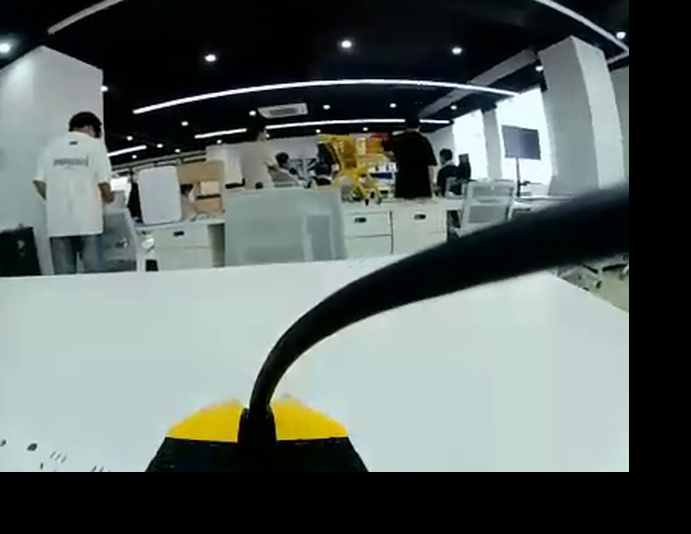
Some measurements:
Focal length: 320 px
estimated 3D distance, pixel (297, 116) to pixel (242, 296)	5.10 metres
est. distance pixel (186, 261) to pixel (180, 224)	0.25 metres
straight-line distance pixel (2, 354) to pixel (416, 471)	0.50 metres
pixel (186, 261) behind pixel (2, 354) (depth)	1.75 metres
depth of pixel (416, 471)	0.16 metres
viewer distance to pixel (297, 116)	5.17 metres
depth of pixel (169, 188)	2.00 metres
